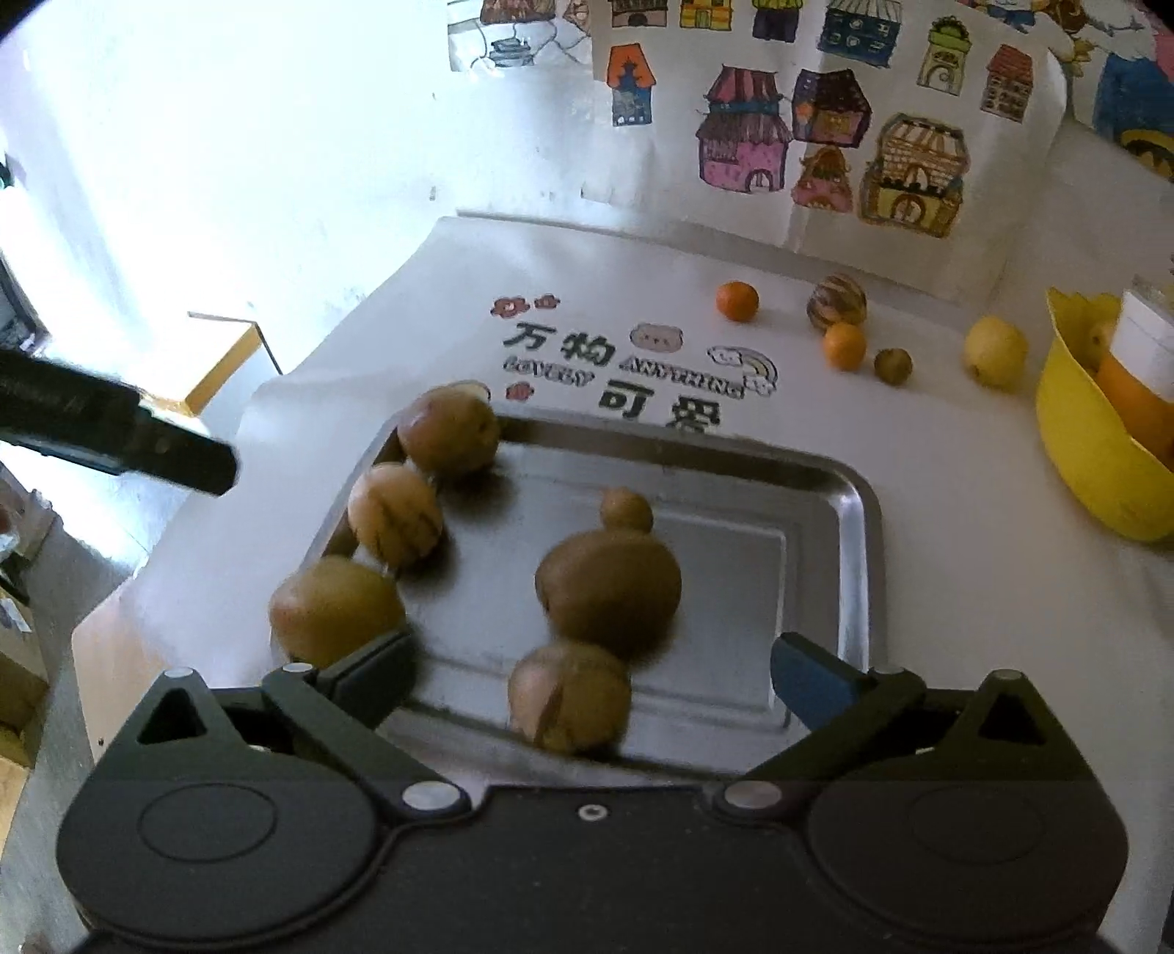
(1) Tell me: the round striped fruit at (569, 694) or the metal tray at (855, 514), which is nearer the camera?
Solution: The round striped fruit.
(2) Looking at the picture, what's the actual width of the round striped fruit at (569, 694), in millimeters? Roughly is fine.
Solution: 51 mm.
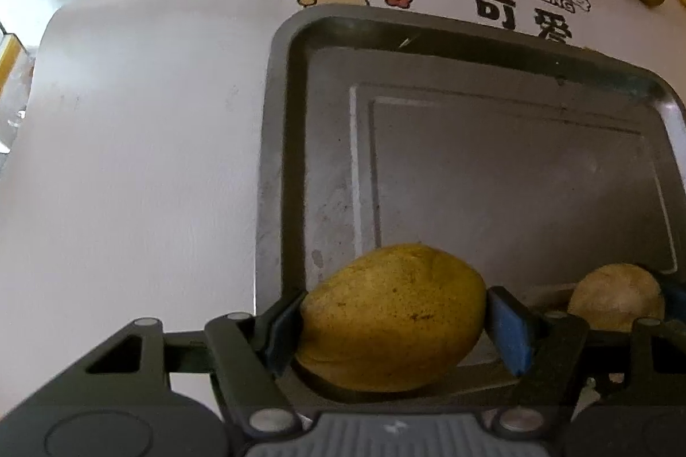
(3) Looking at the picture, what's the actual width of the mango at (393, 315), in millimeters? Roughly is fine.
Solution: 59 mm.
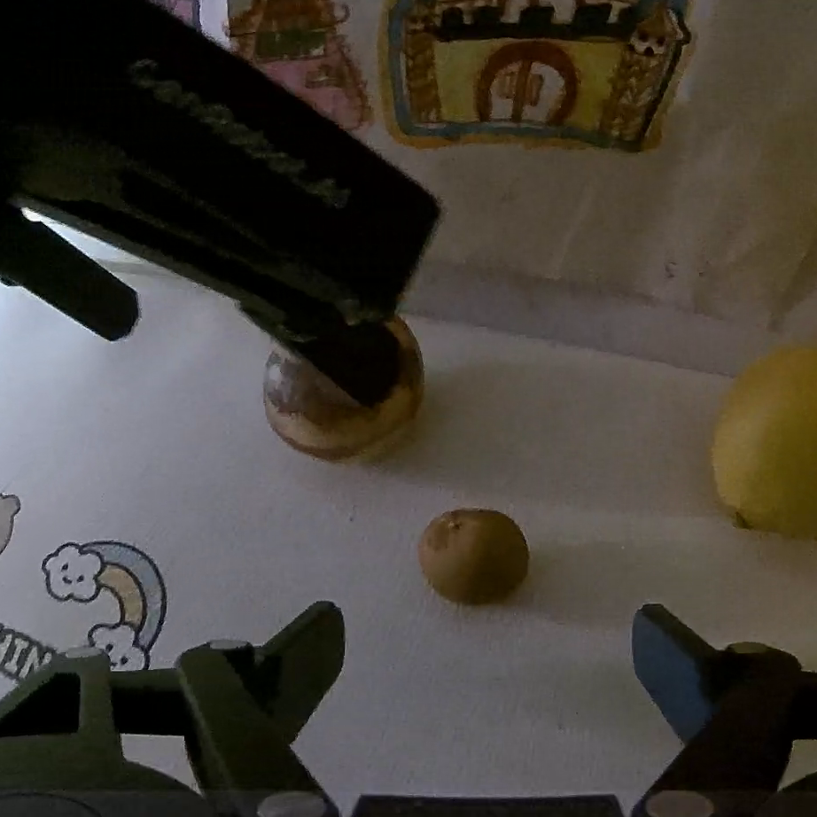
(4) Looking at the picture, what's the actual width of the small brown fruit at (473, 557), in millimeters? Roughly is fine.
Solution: 30 mm.
